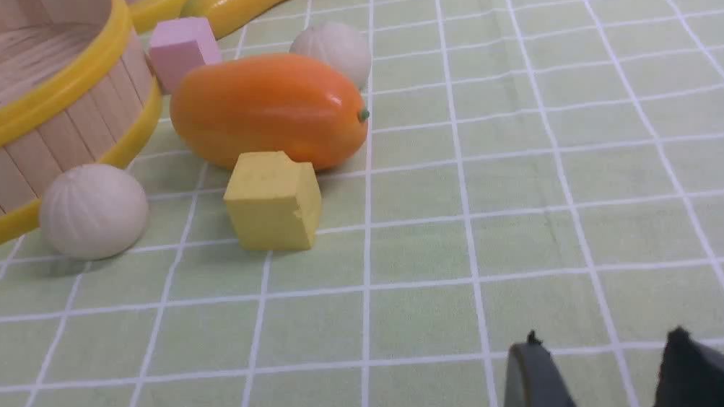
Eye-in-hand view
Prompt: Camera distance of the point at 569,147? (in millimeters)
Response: approximately 322 mm

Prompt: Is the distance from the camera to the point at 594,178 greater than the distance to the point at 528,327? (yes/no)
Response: yes

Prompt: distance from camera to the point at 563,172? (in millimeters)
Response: approximately 310 mm

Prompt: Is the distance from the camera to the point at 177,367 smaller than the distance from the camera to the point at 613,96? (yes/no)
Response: yes

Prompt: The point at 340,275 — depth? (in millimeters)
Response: approximately 291 mm

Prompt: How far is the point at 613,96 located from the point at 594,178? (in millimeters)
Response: approximately 64 mm

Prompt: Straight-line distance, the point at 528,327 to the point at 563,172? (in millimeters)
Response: approximately 90 mm

